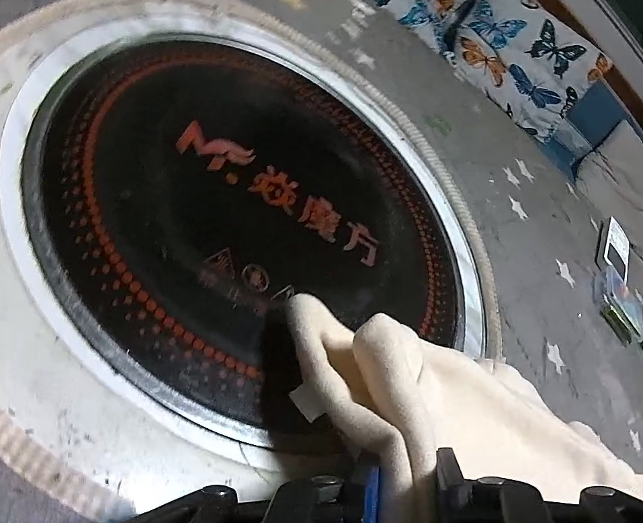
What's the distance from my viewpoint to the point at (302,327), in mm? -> I'd estimate 180mm.
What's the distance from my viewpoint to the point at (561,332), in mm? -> I'd estimate 335mm.
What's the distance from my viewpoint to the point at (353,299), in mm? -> I'd estimate 225mm.
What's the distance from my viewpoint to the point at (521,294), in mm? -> I'd estimate 323mm.
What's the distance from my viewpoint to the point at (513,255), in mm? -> I'd estimate 347mm.
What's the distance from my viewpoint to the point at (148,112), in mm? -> I'd estimate 211mm.
